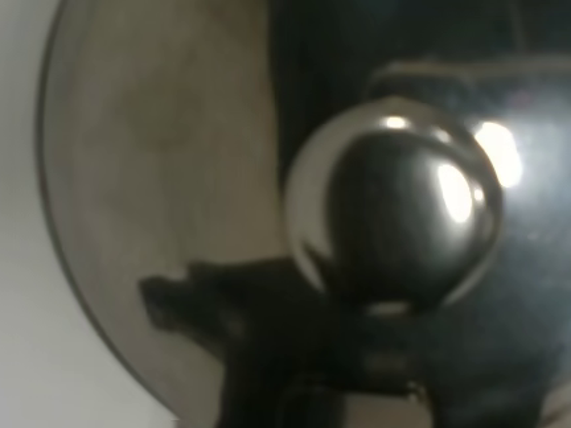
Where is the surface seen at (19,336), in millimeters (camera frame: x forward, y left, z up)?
(337, 110, -50)

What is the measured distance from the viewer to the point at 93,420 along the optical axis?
33.7 centimetres

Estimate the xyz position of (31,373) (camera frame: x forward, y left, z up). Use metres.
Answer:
(0.341, 0.106, -0.067)

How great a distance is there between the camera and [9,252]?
326 millimetres

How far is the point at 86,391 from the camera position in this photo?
33.4cm

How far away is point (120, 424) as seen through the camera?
33.3 centimetres

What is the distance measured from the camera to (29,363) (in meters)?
0.340

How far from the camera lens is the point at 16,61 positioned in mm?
297

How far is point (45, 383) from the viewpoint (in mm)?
340

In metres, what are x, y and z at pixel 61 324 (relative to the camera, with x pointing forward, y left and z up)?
(0.328, 0.090, -0.044)

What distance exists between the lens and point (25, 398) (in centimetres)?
34.7

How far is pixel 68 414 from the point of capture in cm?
34.1
